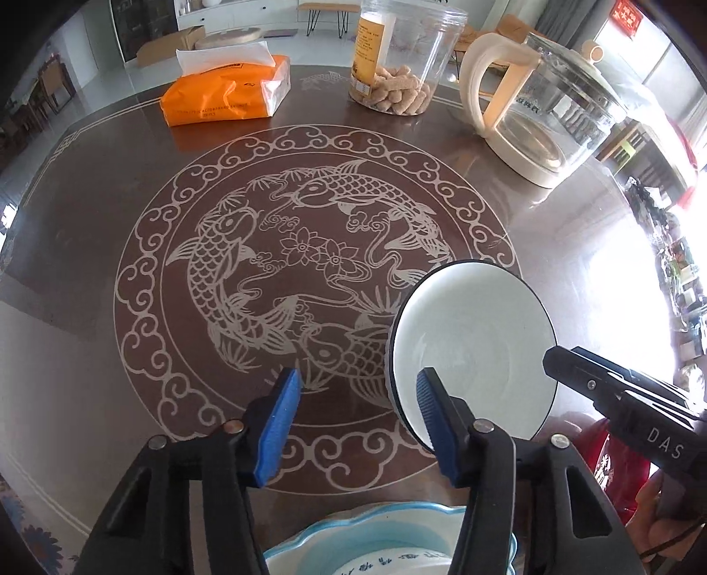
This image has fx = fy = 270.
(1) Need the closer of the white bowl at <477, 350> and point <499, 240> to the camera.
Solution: the white bowl at <477, 350>
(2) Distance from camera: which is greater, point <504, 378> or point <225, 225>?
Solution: point <225, 225>
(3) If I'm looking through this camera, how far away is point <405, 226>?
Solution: 22 cm
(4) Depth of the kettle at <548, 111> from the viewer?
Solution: 21 cm
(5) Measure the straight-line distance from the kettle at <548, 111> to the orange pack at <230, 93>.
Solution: 37 cm
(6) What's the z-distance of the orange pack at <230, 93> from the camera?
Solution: 20 cm
